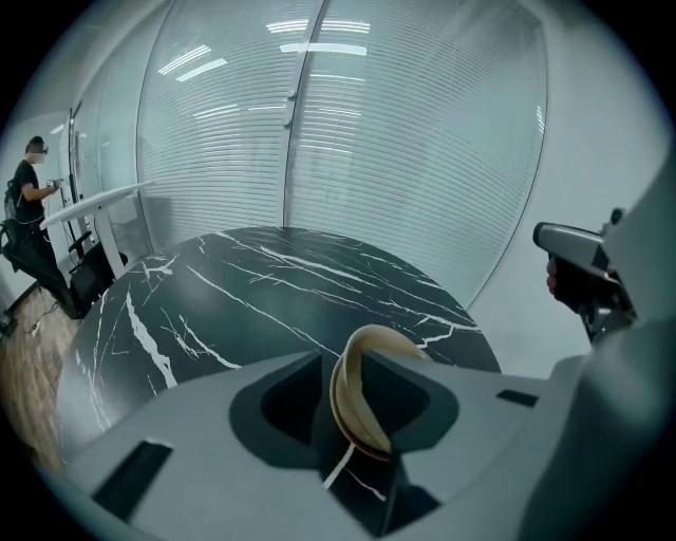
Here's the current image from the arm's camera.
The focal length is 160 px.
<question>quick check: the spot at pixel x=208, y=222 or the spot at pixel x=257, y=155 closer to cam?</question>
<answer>the spot at pixel x=257, y=155</answer>
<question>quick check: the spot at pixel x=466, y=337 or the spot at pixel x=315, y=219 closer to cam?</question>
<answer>the spot at pixel x=466, y=337</answer>
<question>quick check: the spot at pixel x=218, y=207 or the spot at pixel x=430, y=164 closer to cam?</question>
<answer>the spot at pixel x=430, y=164</answer>
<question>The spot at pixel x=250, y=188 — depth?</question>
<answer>approx. 0.561 meters</answer>
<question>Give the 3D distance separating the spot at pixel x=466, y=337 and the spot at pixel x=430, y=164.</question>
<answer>approx. 0.574 meters</answer>
